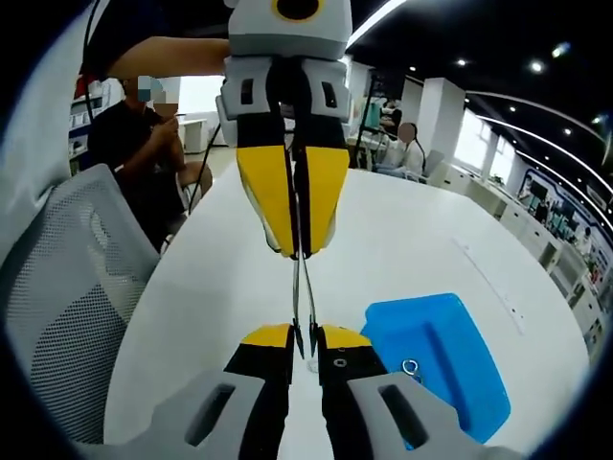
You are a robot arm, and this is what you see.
**Question:** The surface at (444, 315) is how far from the camera? I need it in m. Answer in JSON.
**Answer:** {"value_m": 0.180}

**Question:** between the surface at (187, 104) and the surface at (240, 291) which is further from camera
Answer in JSON.
**Answer:** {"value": "surface at (187, 104)"}

**Question:** If you stretched a string from the surface at (212, 308) straight to the surface at (329, 323), how long would it be? I need it in m. Answer in JSON.
**Answer:** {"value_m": 0.124}

**Question:** Judging by depth only, is the surface at (264, 169) nearer to the viewer than the surface at (202, 83)? Answer in JSON.
**Answer:** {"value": true}

**Question:** Please report the distance between the lens and the surface at (212, 308). I need it in m. Answer in JSON.
**Answer:** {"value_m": 0.187}

**Question:** What's the depth of the surface at (329, 323) in this frame? I need it in m. Answer in JSON.
**Answer:** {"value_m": 0.197}

